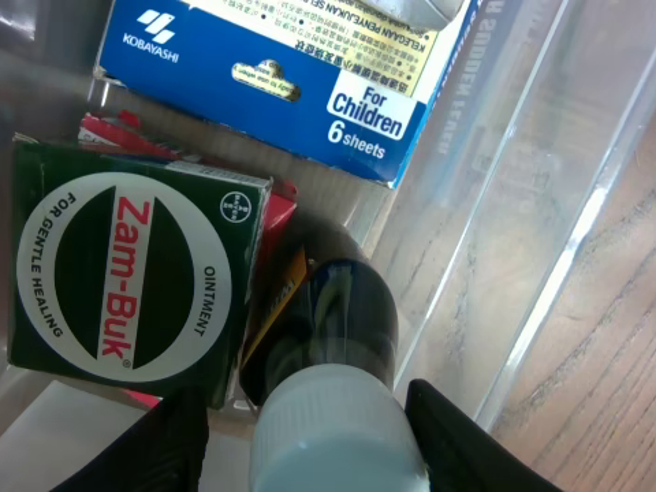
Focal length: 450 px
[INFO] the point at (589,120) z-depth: 7.3 inches.
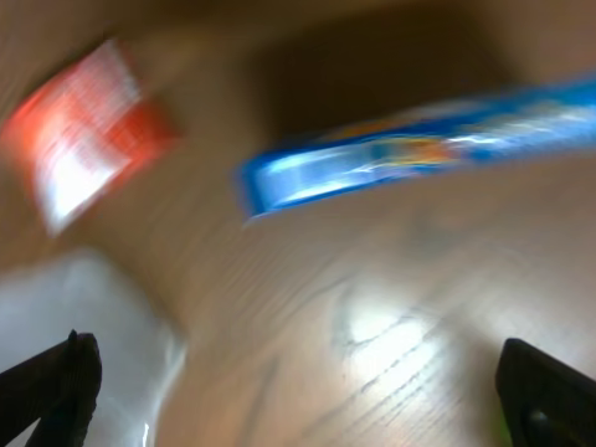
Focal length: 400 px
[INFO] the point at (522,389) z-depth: 3.4 inches.
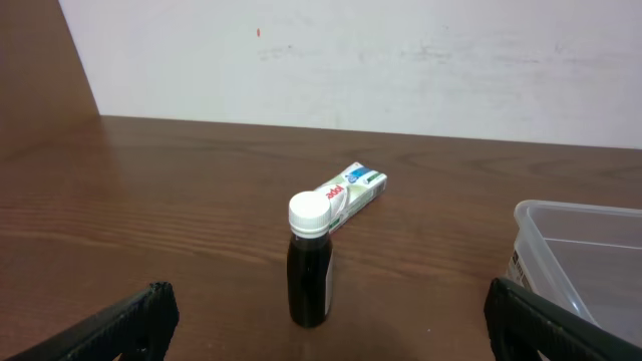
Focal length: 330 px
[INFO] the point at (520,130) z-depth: 22.7 inches.
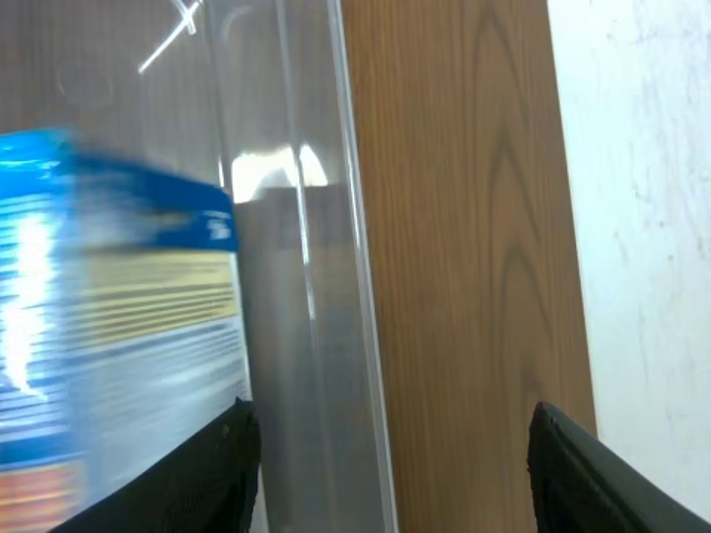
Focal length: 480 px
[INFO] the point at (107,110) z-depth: 8.7 inches.
